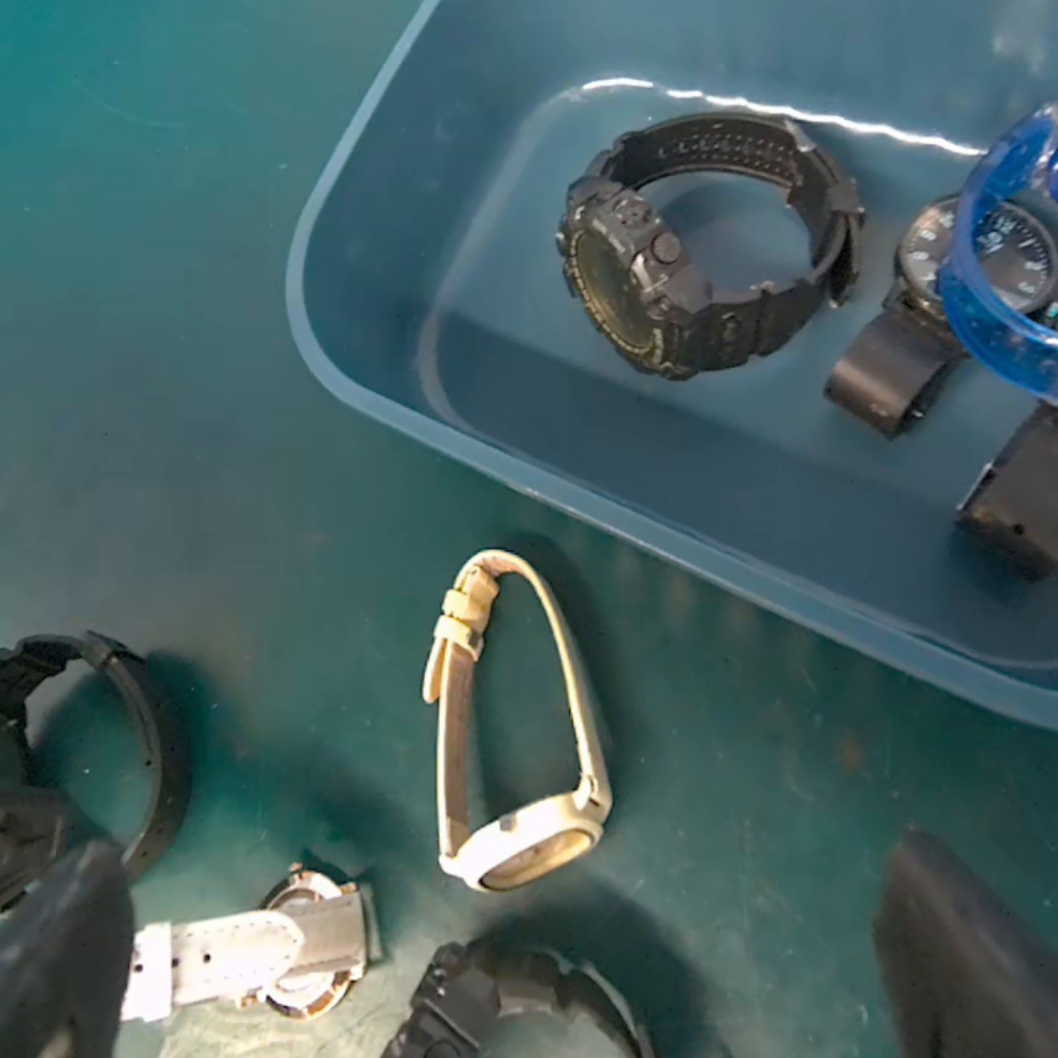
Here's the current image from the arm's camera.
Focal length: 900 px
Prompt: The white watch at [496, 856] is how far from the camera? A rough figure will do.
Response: approximately 209 millimetres

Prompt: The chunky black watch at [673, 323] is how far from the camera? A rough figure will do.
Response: approximately 240 millimetres

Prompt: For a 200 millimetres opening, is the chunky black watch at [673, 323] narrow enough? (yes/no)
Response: yes

